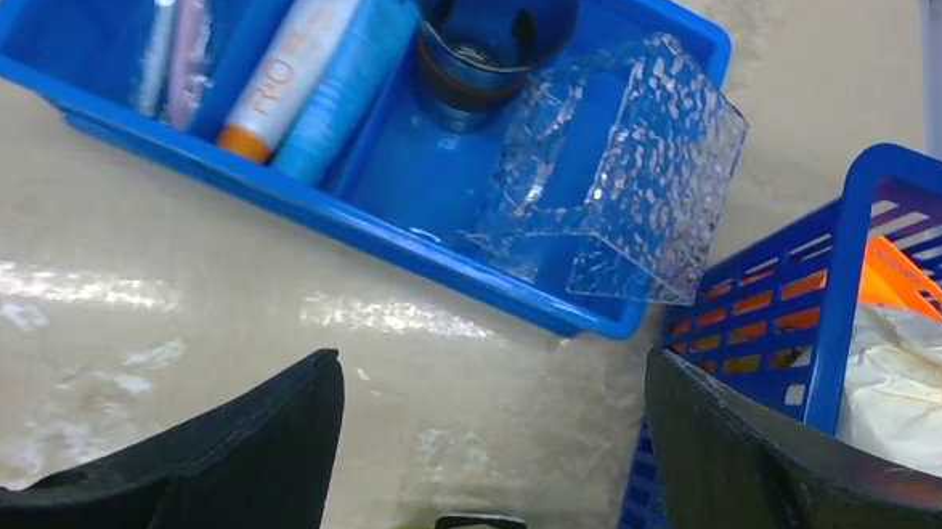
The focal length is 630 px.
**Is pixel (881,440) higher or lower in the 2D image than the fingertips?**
lower

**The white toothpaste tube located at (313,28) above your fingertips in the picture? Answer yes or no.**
yes

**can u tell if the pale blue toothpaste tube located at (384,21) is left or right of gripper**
left

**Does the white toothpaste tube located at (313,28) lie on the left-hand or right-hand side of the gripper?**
left

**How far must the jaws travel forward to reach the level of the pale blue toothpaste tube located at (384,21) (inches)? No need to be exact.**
12 inches

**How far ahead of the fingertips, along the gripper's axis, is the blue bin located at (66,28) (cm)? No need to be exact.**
23 centimeters

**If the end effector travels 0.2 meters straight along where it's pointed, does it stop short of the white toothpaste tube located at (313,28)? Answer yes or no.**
yes

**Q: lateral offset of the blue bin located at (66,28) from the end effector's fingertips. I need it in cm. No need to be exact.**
22 centimeters to the left

